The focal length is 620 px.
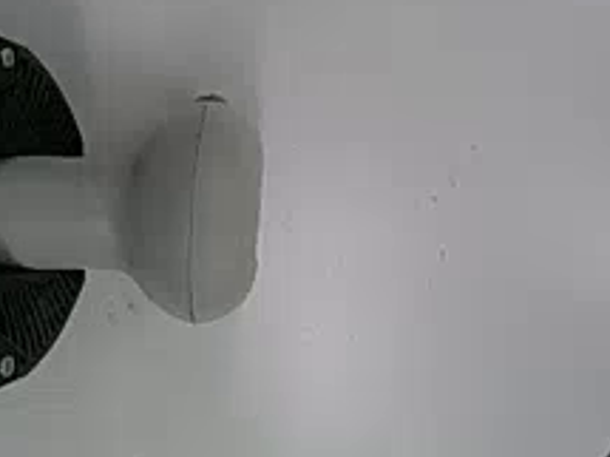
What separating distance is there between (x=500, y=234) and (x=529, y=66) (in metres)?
0.091

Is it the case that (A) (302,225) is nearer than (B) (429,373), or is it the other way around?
(A) (302,225)

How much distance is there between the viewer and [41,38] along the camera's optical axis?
19.5 cm

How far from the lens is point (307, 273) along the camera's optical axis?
0.279 m

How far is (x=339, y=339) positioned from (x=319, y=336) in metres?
0.013

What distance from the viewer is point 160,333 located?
0.246m

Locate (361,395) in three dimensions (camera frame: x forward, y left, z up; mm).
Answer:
(318, -28, -85)

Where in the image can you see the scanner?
(197, 219)

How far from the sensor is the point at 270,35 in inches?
9.45

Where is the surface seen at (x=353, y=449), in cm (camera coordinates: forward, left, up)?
(32.6, -2.5, -11.5)

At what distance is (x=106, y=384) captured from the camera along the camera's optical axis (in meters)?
0.238

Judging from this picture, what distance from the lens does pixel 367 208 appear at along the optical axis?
0.289 m

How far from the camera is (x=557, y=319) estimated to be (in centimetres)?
39.5

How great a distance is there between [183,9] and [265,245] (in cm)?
10.0

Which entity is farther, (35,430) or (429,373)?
(429,373)

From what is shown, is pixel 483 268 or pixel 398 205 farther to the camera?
pixel 483 268

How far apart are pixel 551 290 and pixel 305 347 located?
0.180 m

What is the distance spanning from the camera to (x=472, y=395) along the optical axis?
36.8 cm
